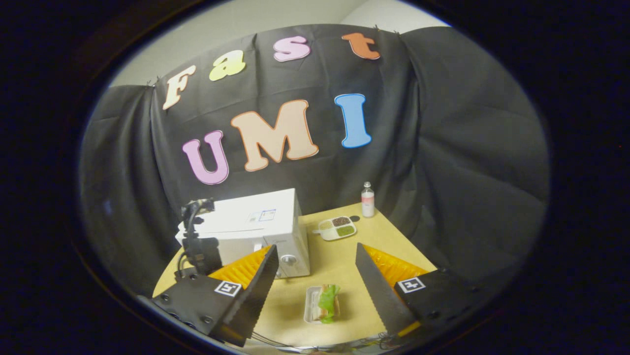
Q: distance from the microwave at x=266, y=224 to point x=224, y=91?
A: approx. 0.731 metres
Q: distance from the small bottle at x=367, y=199 to the white divided dish at x=336, y=228?
A: approx. 0.200 metres
Q: distance from point x=308, y=191 to point x=398, y=127?
A: approx. 0.626 metres
Q: distance from point x=270, y=121 to point x=270, y=113?
A: approx. 0.043 metres
Q: distance from point x=248, y=98 to point x=401, y=225?
A: approx. 1.254 metres
Q: Does point x=401, y=225 appear deeper in the image than the microwave at x=266, y=224?
A: yes
Q: What is the depth value of the small bottle at x=367, y=199?
A: approx. 0.687 metres
Q: is point x=308, y=191 nearer to camera compared to point x=248, y=98
A: no
